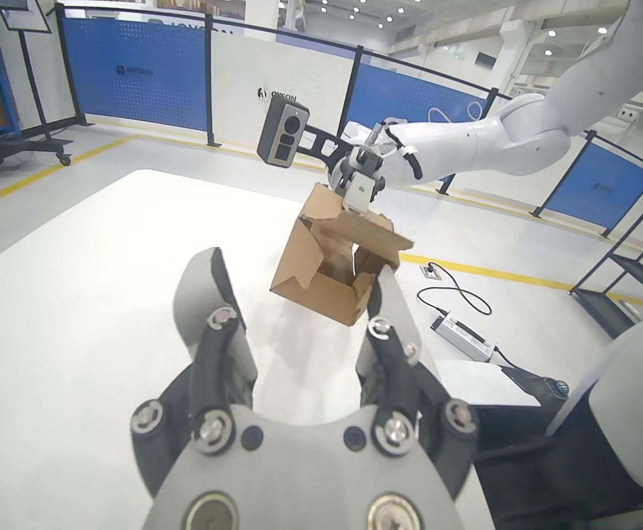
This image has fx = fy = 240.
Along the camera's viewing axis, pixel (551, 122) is 32.3 cm out.
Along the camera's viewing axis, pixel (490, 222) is 253.2 cm out.
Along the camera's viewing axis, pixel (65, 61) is 212.6 cm out.
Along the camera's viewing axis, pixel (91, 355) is 22.3 cm out.
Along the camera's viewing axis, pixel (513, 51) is 357.9 cm out.
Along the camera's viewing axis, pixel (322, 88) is 235.0 cm out.
